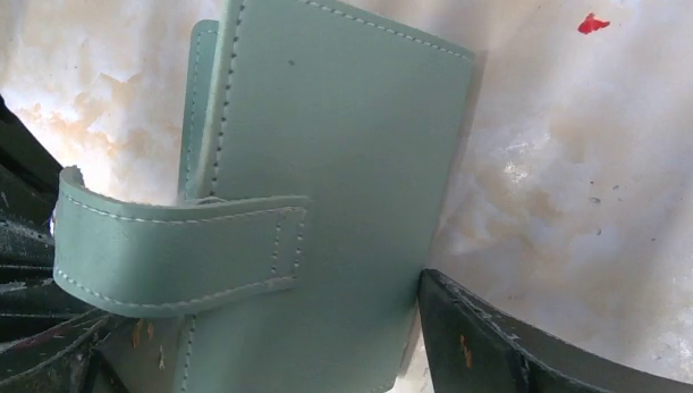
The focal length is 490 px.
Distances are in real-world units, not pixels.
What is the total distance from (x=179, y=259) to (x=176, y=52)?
132mm

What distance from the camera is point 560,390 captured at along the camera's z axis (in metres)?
0.068

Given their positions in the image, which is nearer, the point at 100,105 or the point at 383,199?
the point at 383,199

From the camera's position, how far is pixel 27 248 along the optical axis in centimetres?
12.6

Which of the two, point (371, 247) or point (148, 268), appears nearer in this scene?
point (148, 268)

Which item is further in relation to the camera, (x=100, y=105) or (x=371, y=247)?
(x=100, y=105)

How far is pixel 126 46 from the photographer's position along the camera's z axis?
0.208m

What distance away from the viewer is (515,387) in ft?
0.265

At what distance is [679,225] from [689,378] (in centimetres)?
3.8

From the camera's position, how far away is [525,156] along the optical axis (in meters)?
0.137

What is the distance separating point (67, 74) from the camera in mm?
230

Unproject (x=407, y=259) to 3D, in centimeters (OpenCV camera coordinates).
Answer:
(1.7, 1.8, 14.2)

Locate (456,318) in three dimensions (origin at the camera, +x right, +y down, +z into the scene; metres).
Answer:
(0.025, 0.028, 0.113)

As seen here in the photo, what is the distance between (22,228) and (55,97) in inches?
5.84

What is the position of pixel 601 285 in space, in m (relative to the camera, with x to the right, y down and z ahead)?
(0.066, 0.023, 0.132)

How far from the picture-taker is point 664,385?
70mm

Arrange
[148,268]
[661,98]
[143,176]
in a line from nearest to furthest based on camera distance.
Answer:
1. [148,268]
2. [661,98]
3. [143,176]

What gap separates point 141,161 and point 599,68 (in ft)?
0.576

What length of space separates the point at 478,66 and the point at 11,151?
0.129 meters

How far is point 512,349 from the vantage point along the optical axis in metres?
0.087

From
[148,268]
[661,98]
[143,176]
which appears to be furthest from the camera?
[143,176]

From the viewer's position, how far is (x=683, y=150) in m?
0.121

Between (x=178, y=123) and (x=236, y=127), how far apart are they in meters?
0.112
